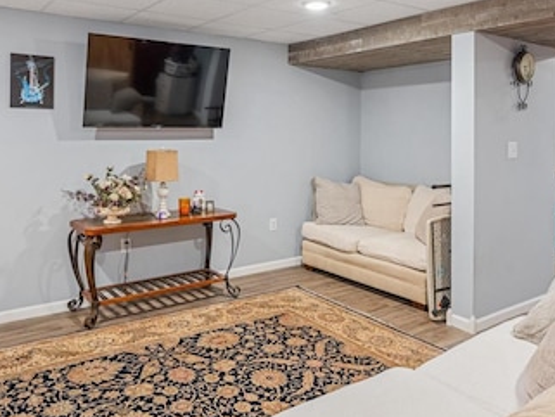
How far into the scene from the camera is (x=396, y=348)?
11.5 feet

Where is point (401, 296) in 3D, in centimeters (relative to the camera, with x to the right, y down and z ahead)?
(104, 71, 445)

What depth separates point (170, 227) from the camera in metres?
4.46

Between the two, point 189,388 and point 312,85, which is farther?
point 312,85

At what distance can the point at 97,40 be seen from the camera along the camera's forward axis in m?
3.75

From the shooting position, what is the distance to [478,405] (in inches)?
73.6

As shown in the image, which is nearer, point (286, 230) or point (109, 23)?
point (109, 23)

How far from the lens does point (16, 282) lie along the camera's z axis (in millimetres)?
3946

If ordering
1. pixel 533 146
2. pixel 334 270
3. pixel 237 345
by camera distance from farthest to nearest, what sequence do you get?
pixel 334 270
pixel 533 146
pixel 237 345

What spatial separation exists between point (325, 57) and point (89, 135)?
2333mm

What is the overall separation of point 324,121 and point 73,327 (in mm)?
3261

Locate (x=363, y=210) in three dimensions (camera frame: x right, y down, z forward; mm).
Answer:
(895, -15, 5408)

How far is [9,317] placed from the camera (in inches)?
155

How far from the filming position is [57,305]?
4142 millimetres

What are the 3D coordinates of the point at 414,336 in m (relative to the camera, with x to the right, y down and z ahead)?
(0.95, 0.86, 3.75)

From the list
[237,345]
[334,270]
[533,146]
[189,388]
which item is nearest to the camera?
[189,388]

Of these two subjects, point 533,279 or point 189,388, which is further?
point 533,279

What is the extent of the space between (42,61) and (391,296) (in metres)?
3.49

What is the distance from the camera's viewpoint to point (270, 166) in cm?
524

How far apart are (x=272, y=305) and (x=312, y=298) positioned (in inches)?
15.1

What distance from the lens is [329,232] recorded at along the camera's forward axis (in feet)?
16.7

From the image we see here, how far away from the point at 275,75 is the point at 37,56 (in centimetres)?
233

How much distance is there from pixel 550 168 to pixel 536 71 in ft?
2.73
